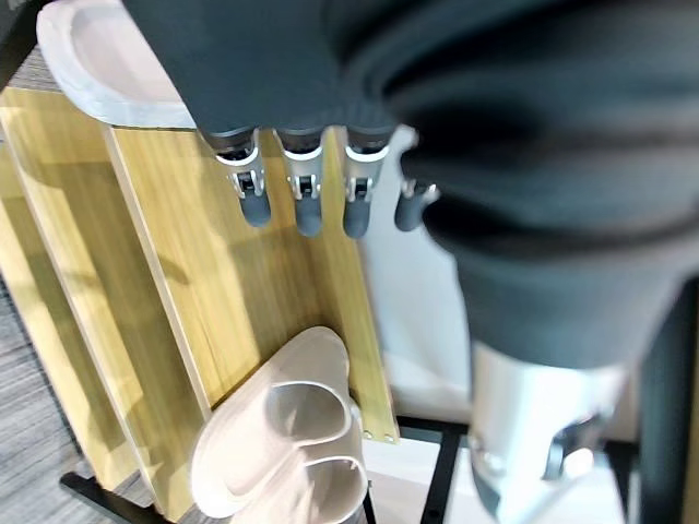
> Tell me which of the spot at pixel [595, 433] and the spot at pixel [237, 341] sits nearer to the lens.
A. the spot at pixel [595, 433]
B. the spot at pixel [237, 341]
A.
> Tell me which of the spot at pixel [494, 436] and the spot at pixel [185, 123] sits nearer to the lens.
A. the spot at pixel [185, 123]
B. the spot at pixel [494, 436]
B.
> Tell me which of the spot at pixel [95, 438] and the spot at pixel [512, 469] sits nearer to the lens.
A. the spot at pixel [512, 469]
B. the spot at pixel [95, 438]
A.
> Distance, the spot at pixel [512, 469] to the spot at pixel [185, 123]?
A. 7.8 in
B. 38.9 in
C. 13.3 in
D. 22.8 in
C.
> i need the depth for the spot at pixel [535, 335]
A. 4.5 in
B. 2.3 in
B.
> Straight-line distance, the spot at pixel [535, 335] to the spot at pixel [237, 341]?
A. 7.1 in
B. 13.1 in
B.
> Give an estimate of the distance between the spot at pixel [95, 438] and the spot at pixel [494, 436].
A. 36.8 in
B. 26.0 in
B.
